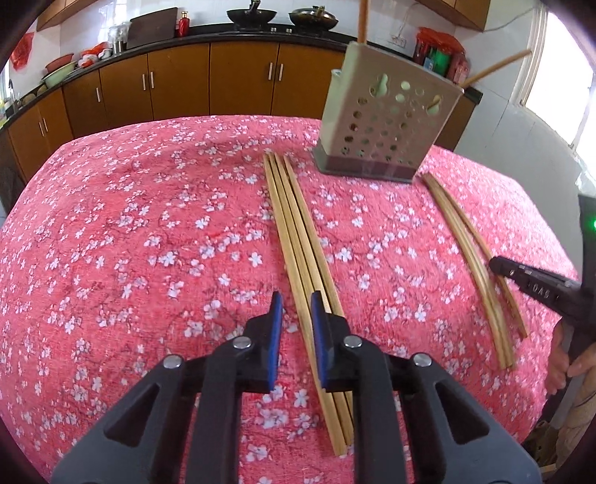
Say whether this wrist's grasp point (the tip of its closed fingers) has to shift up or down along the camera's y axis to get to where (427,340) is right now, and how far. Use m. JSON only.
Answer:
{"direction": "down", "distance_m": 0.036}

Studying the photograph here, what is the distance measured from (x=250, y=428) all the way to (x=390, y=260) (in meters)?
0.157

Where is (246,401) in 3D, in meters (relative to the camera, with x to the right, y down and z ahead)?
(-0.027, 0.085, 0.100)

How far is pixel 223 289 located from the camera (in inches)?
5.50

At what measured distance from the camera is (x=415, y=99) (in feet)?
0.547

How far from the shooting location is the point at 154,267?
0.453 feet

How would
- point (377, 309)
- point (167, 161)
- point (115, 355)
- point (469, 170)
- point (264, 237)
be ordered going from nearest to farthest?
point (115, 355) → point (377, 309) → point (264, 237) → point (167, 161) → point (469, 170)

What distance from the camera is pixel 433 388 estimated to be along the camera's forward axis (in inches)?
1.94

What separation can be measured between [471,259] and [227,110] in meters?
1.410

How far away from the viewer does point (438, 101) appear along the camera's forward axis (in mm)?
166

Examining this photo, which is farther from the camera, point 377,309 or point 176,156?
point 176,156

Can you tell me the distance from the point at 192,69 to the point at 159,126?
3.574ft

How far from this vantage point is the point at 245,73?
100.1 cm

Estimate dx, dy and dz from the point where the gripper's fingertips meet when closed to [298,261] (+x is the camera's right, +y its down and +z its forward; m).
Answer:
(0.002, -0.022, 0.028)

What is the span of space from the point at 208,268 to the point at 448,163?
0.442 metres

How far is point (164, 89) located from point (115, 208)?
52.11 inches

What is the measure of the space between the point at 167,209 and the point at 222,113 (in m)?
1.306

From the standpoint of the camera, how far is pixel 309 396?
10.7 centimetres

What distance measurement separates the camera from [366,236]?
0.186 meters

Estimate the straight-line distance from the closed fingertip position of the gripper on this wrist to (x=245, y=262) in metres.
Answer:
0.048

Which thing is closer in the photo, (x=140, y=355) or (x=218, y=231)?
(x=140, y=355)

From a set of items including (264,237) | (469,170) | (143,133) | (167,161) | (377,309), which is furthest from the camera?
(469,170)

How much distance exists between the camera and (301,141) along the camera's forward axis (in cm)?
27.2

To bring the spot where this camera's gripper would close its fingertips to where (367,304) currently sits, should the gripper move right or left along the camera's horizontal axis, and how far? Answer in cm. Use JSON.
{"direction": "right", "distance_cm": 4.8}

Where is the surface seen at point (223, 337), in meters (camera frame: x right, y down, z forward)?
(-0.043, 0.055, 0.121)

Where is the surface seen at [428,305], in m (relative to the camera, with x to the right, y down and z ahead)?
(0.103, 0.049, 0.153)
